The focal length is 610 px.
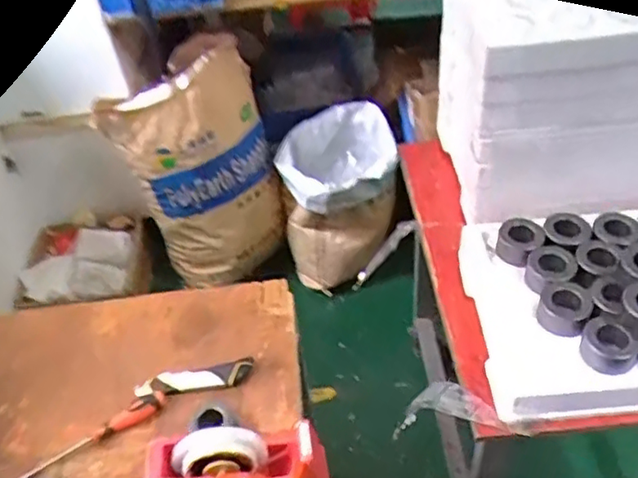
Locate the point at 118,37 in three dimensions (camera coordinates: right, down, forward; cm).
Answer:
(-50.8, -50.9, 155.0)

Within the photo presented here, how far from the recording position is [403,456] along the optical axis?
138.7cm

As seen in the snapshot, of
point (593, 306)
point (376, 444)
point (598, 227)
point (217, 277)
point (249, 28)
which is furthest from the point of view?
point (249, 28)

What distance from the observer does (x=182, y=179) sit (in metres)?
1.55

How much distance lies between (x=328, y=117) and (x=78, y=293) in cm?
84.2

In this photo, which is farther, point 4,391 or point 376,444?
point 376,444

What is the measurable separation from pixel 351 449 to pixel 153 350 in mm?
716

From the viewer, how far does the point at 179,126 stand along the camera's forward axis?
1470 millimetres

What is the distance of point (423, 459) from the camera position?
136.0 cm

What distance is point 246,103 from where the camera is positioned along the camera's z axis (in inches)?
63.77

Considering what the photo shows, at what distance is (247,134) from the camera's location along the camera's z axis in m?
1.64

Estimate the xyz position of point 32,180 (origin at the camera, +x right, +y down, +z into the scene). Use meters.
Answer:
(-0.817, -0.166, 1.749)

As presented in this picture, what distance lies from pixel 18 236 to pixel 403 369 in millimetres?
1170

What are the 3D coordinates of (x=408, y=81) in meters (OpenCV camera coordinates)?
(0.265, -0.463, 1.808)

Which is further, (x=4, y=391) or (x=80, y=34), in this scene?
(x=80, y=34)

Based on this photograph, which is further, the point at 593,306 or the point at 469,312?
the point at 469,312

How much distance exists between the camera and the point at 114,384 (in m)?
0.91

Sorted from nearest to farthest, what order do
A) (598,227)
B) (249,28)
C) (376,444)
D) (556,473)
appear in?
1. (598,227)
2. (556,473)
3. (376,444)
4. (249,28)

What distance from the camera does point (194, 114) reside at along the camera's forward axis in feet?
4.79

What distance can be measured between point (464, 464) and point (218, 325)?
0.57 m

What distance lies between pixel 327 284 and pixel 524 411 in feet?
3.46

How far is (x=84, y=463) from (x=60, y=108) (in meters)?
1.13

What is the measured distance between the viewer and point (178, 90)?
145.6 centimetres
